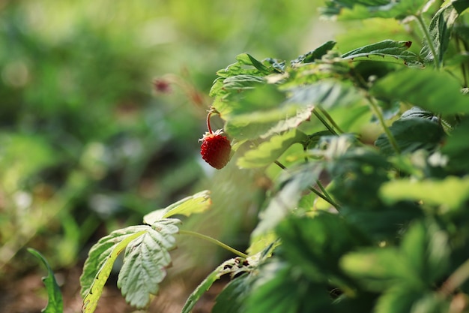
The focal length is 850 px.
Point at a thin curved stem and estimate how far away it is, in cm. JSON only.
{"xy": [314, 190], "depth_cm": 33.3}
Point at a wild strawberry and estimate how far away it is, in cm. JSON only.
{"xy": [215, 145], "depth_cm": 34.9}
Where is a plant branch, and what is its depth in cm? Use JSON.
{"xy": [213, 242], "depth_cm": 34.6}
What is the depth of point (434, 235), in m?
0.249
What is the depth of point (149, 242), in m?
0.335
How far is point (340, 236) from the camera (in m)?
0.271
